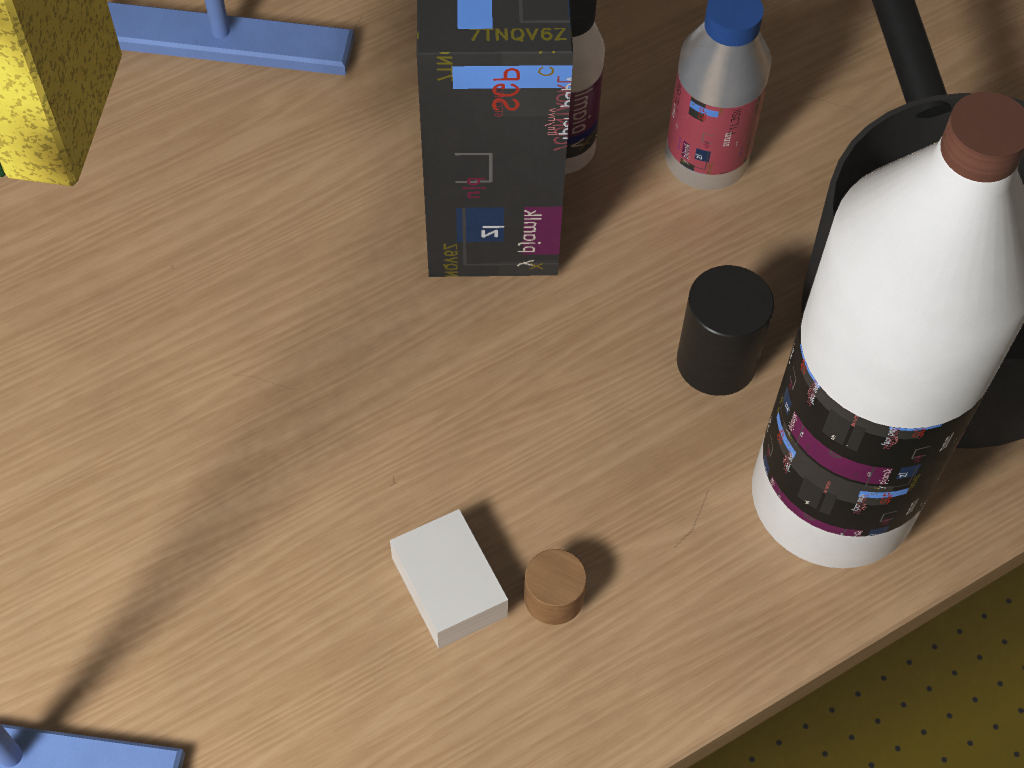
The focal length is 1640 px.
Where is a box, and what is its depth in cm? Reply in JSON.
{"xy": [494, 133], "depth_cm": 82.2}
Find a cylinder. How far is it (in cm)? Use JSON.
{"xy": [554, 586], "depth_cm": 81.5}
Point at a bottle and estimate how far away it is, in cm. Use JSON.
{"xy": [718, 96], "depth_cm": 89.5}
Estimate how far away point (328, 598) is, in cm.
83.8
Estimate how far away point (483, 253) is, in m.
0.915
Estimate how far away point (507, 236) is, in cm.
90.1
